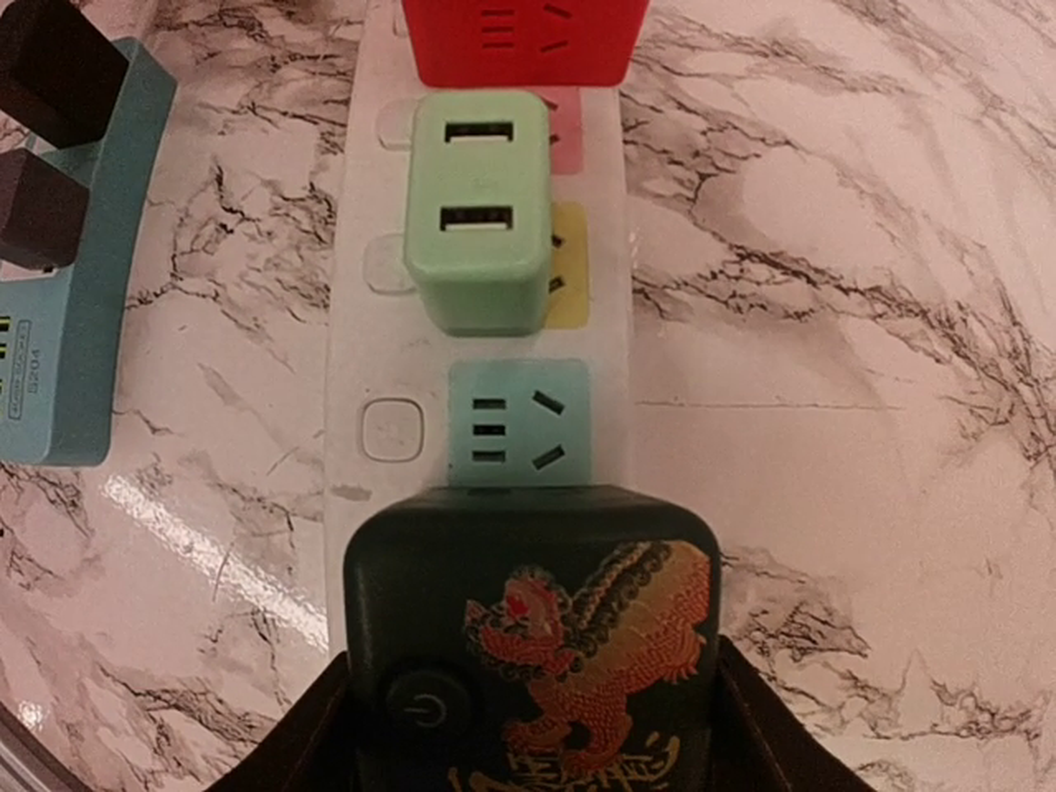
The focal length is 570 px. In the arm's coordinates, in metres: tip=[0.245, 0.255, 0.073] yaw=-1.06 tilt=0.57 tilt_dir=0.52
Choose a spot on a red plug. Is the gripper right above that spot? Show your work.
Red plug: at (471, 42)
Going straight down, the gripper lands at: (520, 680)
Gap right in the image ≈ -0.010 m
Gap up in the image ≈ 0.135 m
Image right, in the arm's axes = (cos(yaw), sin(yaw)) = (cos(-1.06), sin(-1.06)) = (0.489, -0.872)
Image up, in the arm's axes = (-sin(yaw), cos(yaw)) = (0.872, 0.489)
Move = gap right × image right + gap up × image up = -0.010 × (0.489, -0.872) + 0.135 × (0.872, 0.489) = (0.113, 0.075) m
New position = tip + move = (0.245, 0.255) + (0.113, 0.075) = (0.358, 0.330) m
Length of the move = √(0.113² + 0.075²) = 0.136 m
Lined up (within 0.02 m)? 0.136 ≥ 0.02, so no
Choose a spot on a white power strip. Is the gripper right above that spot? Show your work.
White power strip: at (390, 362)
Going straight down, the gripper lands at: (520, 680)
Gap right in the image ≈ -0.030 m
Gap up in the image ≈ 0.064 m
Image right, in the arm's axes = (cos(yaw), sin(yaw)) = (cos(-1.06), sin(-1.06)) = (0.489, -0.872)
Image up, in the arm's axes = (-sin(yaw), cos(yaw)) = (0.872, 0.489)
Move = gap right × image right + gap up × image up = -0.030 × (0.489, -0.872) + 0.064 × (0.872, 0.489) = (0.041, 0.057) m
New position = tip + move = (0.245, 0.255) + (0.041, 0.057) = (0.286, 0.312) m
Length of the move = √(0.041² + 0.057²) = 0.070 m
Lined up (within 0.02 m)? 0.070 ≥ 0.02, so no
